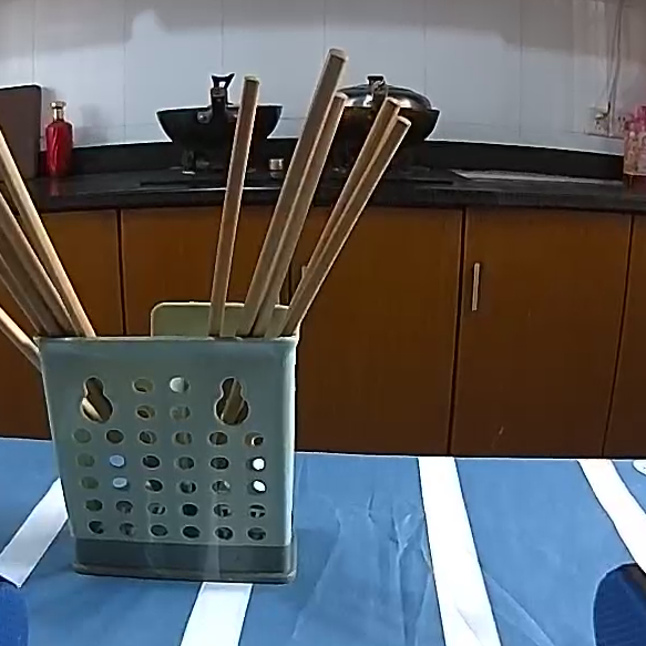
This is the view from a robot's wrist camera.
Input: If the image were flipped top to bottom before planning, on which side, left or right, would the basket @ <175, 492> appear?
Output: left
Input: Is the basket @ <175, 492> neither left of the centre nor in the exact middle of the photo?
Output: no
